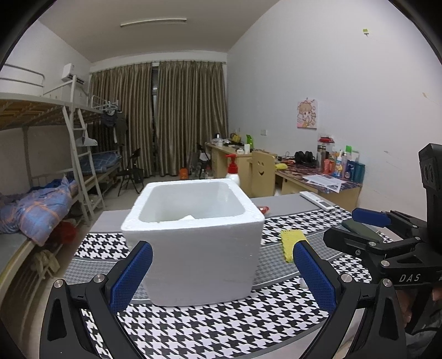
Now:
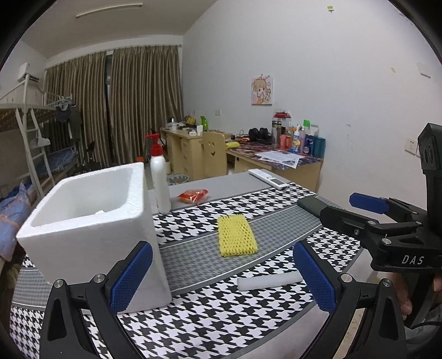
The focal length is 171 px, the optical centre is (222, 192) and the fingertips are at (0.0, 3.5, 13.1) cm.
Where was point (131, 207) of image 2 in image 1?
[254, 214]
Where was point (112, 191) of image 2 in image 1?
[200, 200]
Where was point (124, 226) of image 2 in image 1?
[251, 227]
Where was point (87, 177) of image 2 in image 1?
[178, 184]
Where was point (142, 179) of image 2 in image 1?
[243, 193]
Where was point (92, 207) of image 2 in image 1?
[179, 211]
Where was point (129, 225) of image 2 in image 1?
[254, 227]
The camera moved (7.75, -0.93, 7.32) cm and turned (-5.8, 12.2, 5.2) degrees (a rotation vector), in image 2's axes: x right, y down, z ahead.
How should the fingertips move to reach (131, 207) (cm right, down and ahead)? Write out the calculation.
Match in image 1: (254, 214)
Lens distortion: too large to triangulate
Estimated depth ≈ 13.8 cm
Right of the camera ≈ -8.2 cm
Down from the camera ≈ 1.4 cm
From the fingertips = (right, down, depth) - fingertips = (-8.2, 1.4, 13.8) - (0.0, 3.5, 13.1) = (-8.2, -2.1, 0.7) cm
Would closing now pinch that exact spot? no
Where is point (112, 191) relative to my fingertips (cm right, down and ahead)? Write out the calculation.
Match in image 1: (200, 200)
Lens distortion: too large to triangulate
Estimated depth ≈ 24.9 cm
Right of the camera ≈ -19.0 cm
Down from the camera ≈ -0.2 cm
From the fingertips = (right, down, depth) - fingertips = (-19.0, -0.2, 24.9) - (0.0, 3.5, 13.1) = (-19.0, -3.7, 11.8) cm
Would closing now pinch that exact spot? no
